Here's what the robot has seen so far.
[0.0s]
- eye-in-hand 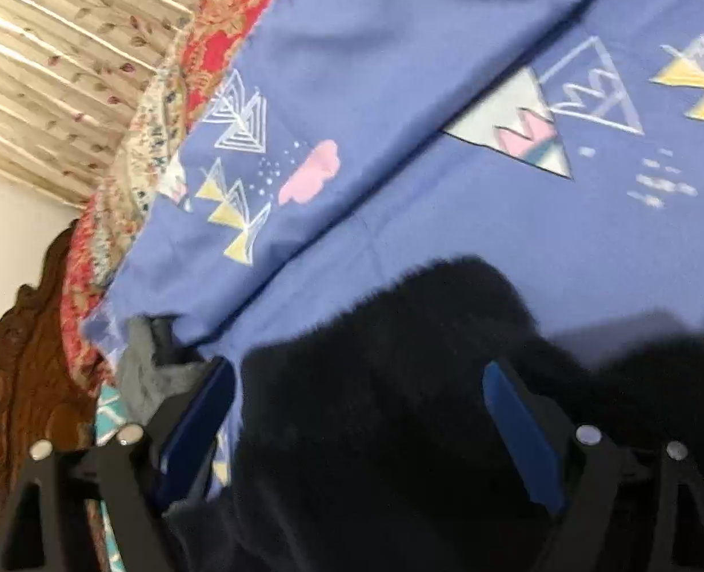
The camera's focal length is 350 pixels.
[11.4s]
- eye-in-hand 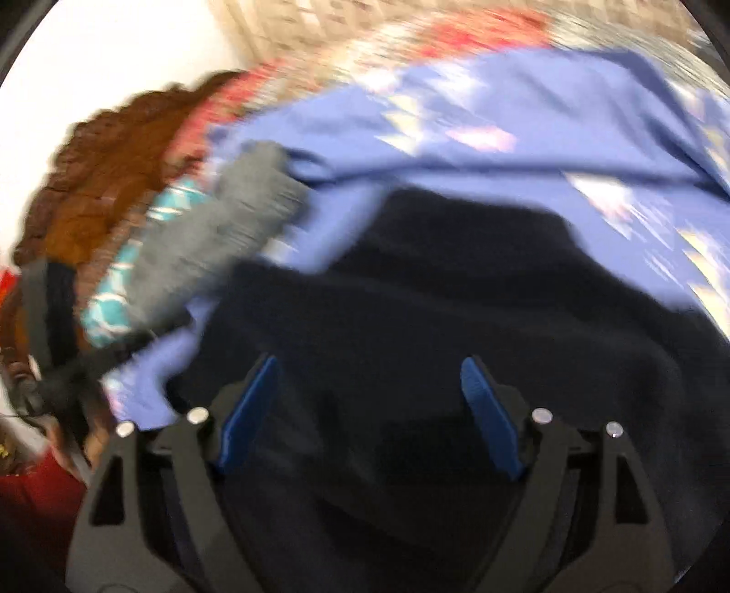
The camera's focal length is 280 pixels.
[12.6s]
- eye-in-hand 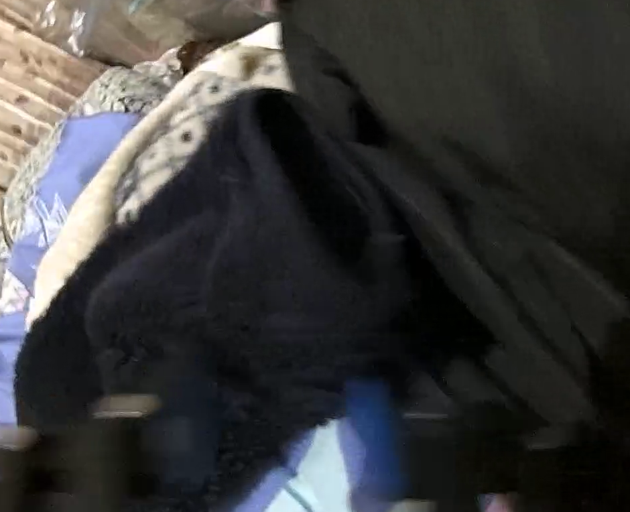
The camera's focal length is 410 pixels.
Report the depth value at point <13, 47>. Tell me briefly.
Point <13, 47> lies at roughly 98.2cm from the camera.
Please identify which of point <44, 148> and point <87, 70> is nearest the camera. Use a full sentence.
From the camera's viewpoint, the closer of point <44, 148> and point <87, 70> is point <44, 148>.
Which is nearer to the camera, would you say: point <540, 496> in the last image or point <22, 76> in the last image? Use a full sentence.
Between point <540, 496> in the last image and point <22, 76> in the last image, the one closer to the camera is point <540, 496> in the last image.
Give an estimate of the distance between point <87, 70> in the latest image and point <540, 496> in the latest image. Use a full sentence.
Going straight from point <87, 70> in the latest image to point <540, 496> in the latest image covers 154.4cm.
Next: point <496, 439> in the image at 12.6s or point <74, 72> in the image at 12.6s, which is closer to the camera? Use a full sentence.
Of point <496, 439> in the image at 12.6s and point <74, 72> in the image at 12.6s, the one in front from the camera's view is point <496, 439> in the image at 12.6s.
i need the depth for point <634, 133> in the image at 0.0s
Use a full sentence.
Point <634, 133> in the image at 0.0s appears at a camera distance of 13.9cm.
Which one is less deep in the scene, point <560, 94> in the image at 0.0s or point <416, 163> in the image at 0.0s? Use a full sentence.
For point <560, 94> in the image at 0.0s versus point <416, 163> in the image at 0.0s, closer to the camera is point <560, 94> in the image at 0.0s.
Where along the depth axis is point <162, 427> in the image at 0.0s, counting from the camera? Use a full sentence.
Point <162, 427> in the image at 0.0s appears at a camera distance of 7.5cm.
